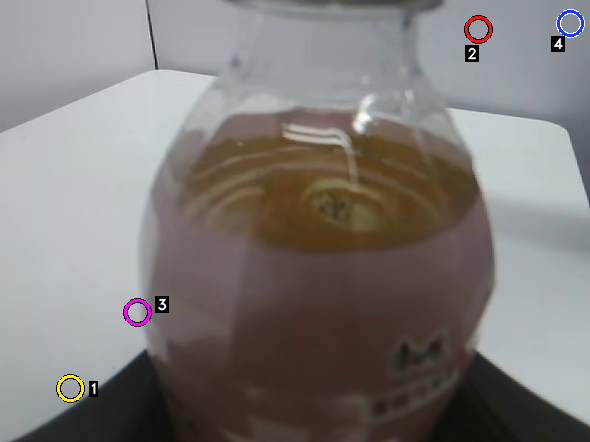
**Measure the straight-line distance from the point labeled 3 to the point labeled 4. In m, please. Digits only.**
0.431

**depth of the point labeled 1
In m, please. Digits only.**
0.202

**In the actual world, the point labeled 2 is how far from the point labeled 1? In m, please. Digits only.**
0.446

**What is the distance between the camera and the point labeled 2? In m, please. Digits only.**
0.443

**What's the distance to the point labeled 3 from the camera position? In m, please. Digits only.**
0.240

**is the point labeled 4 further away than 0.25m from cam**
Yes.

